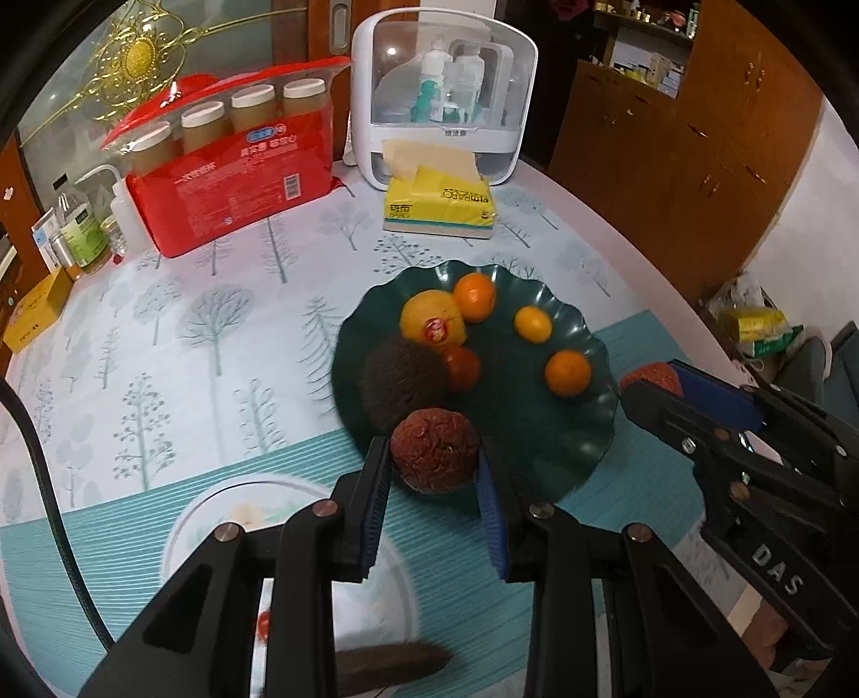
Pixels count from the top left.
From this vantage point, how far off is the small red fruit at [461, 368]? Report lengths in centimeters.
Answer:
24.3
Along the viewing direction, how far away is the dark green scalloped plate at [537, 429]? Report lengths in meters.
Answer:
0.249
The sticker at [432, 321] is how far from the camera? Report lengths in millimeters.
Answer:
244
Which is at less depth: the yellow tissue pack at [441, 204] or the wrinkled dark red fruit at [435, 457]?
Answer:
wrinkled dark red fruit
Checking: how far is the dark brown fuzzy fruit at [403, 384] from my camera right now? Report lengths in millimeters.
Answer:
206
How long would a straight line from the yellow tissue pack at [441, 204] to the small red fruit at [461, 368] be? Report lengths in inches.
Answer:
8.6
